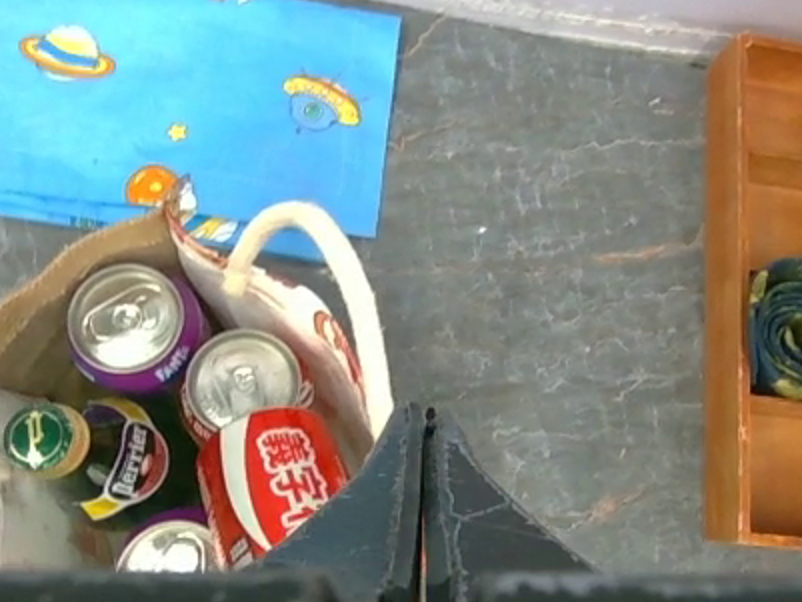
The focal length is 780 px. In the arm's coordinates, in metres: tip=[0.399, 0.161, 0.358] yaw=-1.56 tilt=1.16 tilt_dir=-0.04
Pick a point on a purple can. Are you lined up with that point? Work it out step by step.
Purple can: at (139, 327)
Spot straight below the gripper: (360, 521)
Error right in the image: about -0.112 m
Error up in the image: about 0.084 m
Image right, in the arm's axes = (cos(yaw), sin(yaw)) = (cos(-1.56), sin(-1.56)) = (0.011, -1.000)
Image up, in the arm's axes = (-sin(yaw), cos(yaw)) = (1.000, 0.011)
Move = error right * image right + error up * image up = -0.112 * (0.011, -1.000) + 0.084 * (1.000, 0.011) = (0.083, 0.113) m
Target = tip + move = (0.399, 0.161) + (0.083, 0.113) = (0.482, 0.274) m
Length of the move = sqrt(0.083^2 + 0.113^2) = 0.140 m
Lined up (within 0.02 m)? 0.140 >= 0.02, so no
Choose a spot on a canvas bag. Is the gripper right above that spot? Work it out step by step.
Canvas bag: at (9, 361)
Spot straight below the gripper: (360, 521)
Error right in the image: about -0.169 m
Error up in the image: about 0.066 m
Image right, in the arm's axes = (cos(yaw), sin(yaw)) = (cos(-1.56), sin(-1.56)) = (0.011, -1.000)
Image up, in the arm's axes = (-sin(yaw), cos(yaw)) = (1.000, 0.011)
Move = error right * image right + error up * image up = -0.169 * (0.011, -1.000) + 0.066 * (1.000, 0.011) = (0.064, 0.170) m
Target = tip + move = (0.399, 0.161) + (0.064, 0.170) = (0.463, 0.331) m
Length of the move = sqrt(0.064^2 + 0.170^2) = 0.182 m
Lined up (within 0.02 m)? 0.182 >= 0.02, so no
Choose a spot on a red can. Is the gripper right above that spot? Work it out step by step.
Red can: at (271, 467)
Spot straight below the gripper: (360, 521)
Error right in the image: about -0.043 m
Error up in the image: about 0.014 m
Image right, in the arm's axes = (cos(yaw), sin(yaw)) = (cos(-1.56), sin(-1.56)) = (0.011, -1.000)
Image up, in the arm's axes = (-sin(yaw), cos(yaw)) = (1.000, 0.011)
Move = error right * image right + error up * image up = -0.043 * (0.011, -1.000) + 0.014 * (1.000, 0.011) = (0.014, 0.043) m
Target = tip + move = (0.399, 0.161) + (0.014, 0.043) = (0.413, 0.204) m
Length of the move = sqrt(0.014^2 + 0.043^2) = 0.045 m
Lined up (within 0.02 m)? 0.045 >= 0.02, so no
